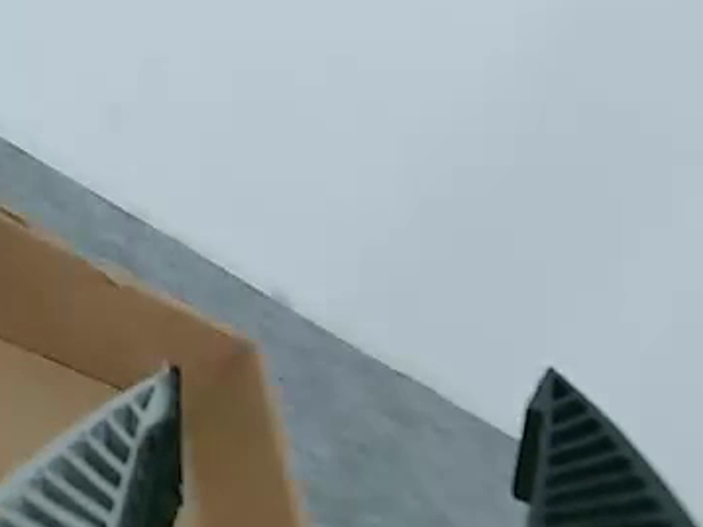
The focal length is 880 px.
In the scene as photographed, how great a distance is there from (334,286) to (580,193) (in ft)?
0.601

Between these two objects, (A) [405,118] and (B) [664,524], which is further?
(A) [405,118]

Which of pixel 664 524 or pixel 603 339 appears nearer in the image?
pixel 664 524

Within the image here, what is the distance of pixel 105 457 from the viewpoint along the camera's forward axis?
0.100 meters

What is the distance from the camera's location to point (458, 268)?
0.647 meters

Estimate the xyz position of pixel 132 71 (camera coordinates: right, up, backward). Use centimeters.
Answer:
(-13.5, 11.8, -54.0)

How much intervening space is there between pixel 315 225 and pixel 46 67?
204mm

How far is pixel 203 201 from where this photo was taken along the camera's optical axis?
590mm

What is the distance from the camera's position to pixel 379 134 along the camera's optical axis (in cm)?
58.5

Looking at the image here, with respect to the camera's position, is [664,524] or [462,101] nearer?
[664,524]

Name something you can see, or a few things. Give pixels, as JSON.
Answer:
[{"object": "box", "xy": [38, 417]}]

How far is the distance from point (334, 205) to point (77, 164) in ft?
0.571

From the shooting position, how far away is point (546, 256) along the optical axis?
0.651 metres

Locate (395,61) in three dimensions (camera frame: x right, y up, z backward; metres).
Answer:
(0.028, 0.127, -0.563)

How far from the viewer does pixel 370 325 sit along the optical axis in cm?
66.8

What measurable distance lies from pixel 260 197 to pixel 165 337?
0.190m

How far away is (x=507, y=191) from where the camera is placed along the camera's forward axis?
0.618 metres

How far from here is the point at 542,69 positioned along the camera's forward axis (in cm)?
57.7
